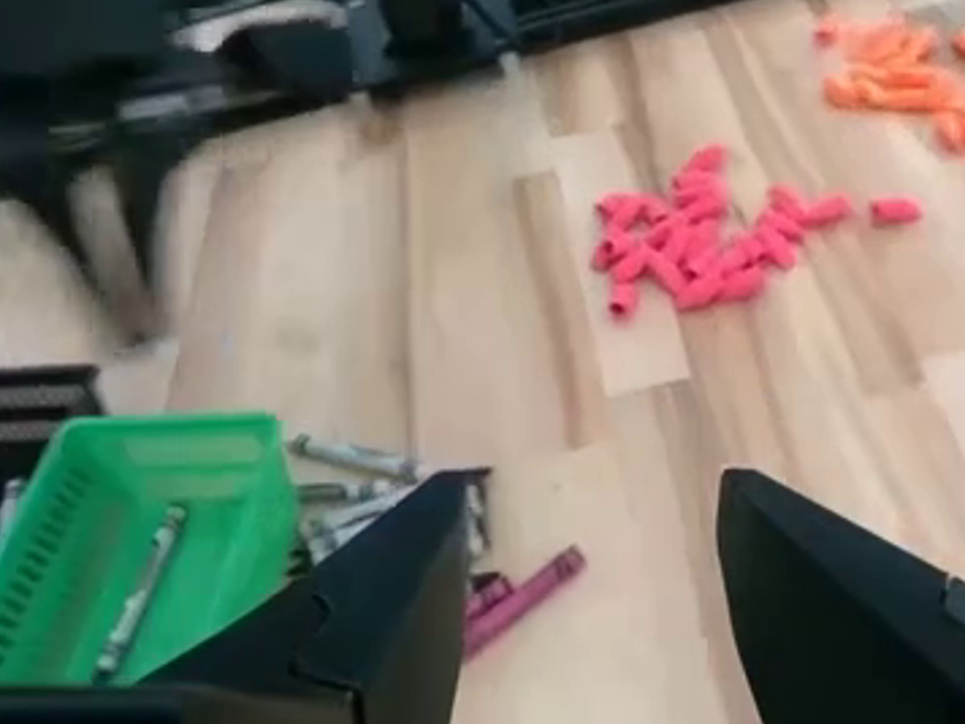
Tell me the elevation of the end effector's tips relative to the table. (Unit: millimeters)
Around 237 mm.
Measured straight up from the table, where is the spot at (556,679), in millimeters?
Around 0 mm.
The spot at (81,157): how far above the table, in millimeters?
Around 196 mm.
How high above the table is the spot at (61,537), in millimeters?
Around 31 mm.
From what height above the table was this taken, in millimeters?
Around 332 mm.
